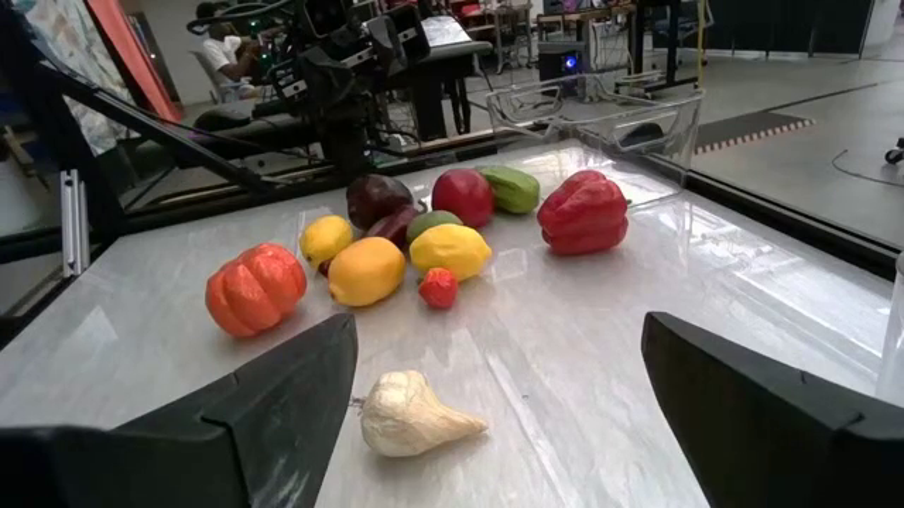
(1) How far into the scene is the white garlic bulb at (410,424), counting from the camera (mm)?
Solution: 246
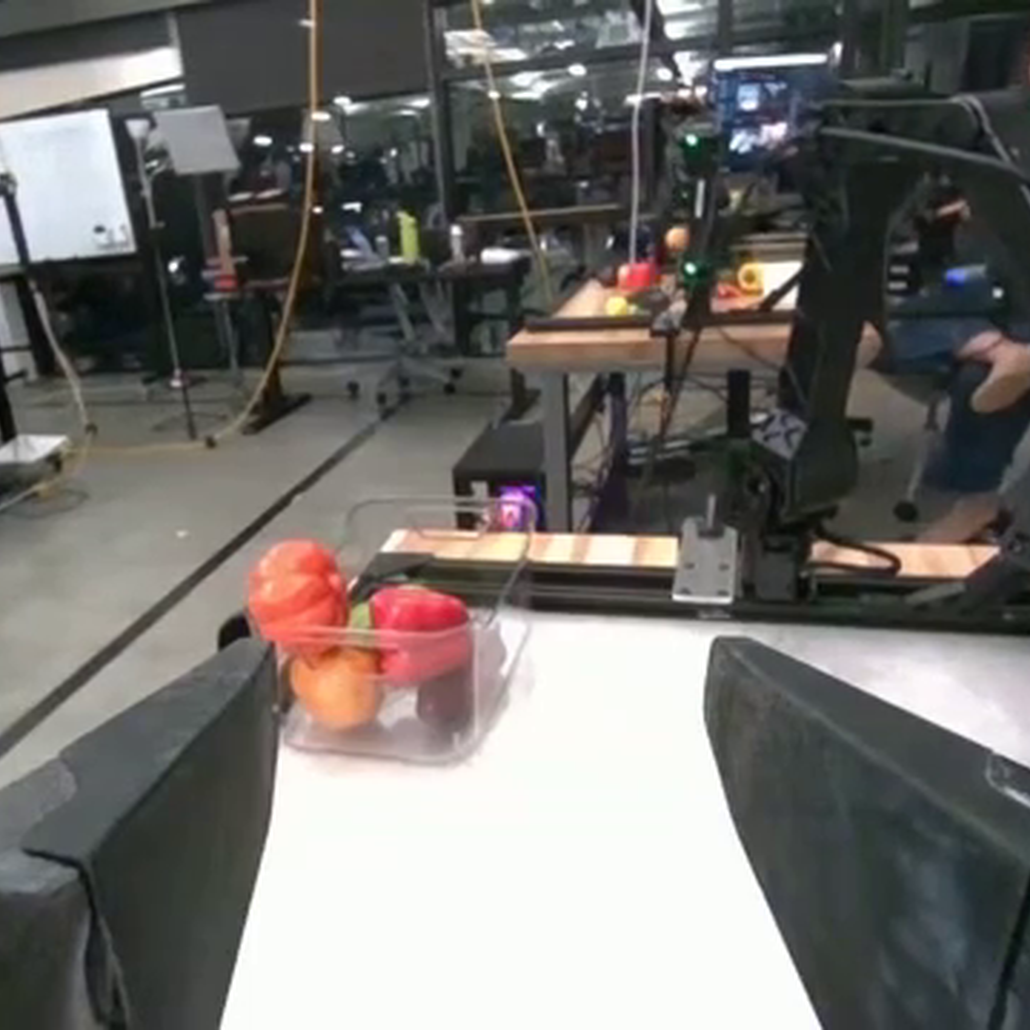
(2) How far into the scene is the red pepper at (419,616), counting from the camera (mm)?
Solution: 679
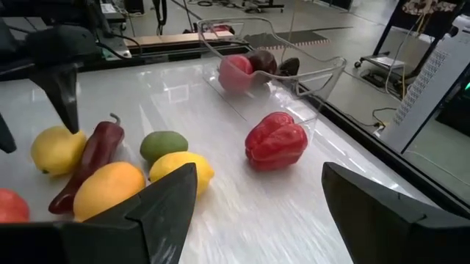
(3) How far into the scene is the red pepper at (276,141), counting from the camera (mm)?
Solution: 295
